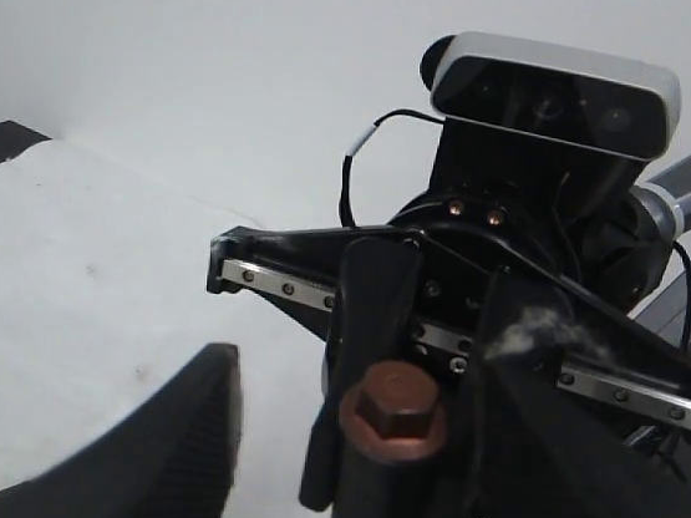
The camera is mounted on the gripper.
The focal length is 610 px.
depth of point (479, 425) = 113 mm
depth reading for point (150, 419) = 89 mm
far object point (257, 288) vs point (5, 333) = Point (5, 333)
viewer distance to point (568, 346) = 170 mm
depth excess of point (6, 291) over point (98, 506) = 471 mm
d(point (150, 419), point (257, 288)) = 115 mm
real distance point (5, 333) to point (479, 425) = 490 mm
